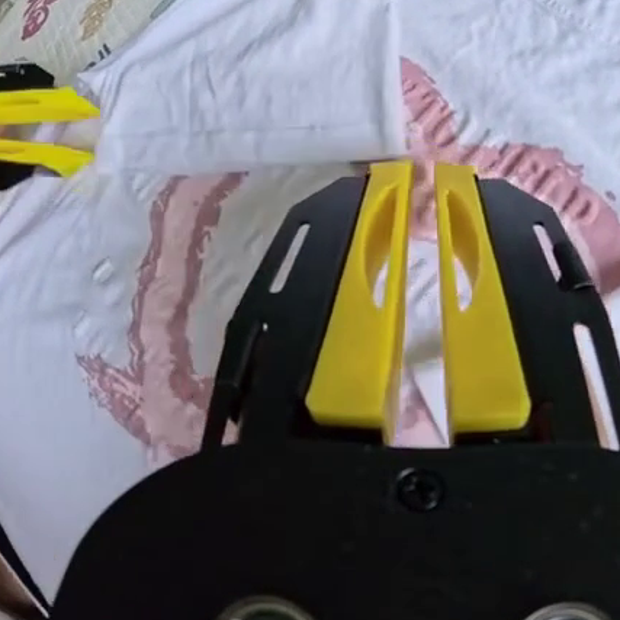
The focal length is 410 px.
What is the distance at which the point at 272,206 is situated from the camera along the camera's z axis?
0.218m

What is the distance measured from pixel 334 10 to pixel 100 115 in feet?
0.663

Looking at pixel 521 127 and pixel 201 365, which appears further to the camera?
pixel 201 365

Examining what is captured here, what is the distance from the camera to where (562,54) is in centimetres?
15.1

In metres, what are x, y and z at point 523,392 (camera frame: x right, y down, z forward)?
(0.034, 0.015, 0.063)

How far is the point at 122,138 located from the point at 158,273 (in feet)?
0.376

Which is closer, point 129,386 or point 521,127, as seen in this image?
point 521,127

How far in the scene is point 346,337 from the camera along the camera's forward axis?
3.05 inches

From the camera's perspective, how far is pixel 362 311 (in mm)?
80

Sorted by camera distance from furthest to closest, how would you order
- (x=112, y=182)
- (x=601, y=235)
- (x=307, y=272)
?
(x=112, y=182), (x=601, y=235), (x=307, y=272)

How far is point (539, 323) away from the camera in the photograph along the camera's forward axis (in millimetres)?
69

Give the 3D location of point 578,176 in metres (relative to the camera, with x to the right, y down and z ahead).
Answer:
(0.121, -0.056, 0.153)

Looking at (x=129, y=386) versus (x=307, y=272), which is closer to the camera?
(x=307, y=272)

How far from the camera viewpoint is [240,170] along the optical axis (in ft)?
0.748

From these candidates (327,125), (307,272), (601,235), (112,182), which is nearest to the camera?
(307,272)

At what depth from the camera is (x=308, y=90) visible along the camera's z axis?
217mm

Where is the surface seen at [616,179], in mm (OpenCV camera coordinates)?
(139, -53, 147)

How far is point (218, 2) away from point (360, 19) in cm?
11.7

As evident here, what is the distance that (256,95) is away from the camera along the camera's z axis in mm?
232

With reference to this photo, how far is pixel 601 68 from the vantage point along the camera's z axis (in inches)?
5.65

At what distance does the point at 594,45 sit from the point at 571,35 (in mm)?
14

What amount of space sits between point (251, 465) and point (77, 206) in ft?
1.014

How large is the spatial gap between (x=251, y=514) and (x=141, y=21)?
0.396 metres
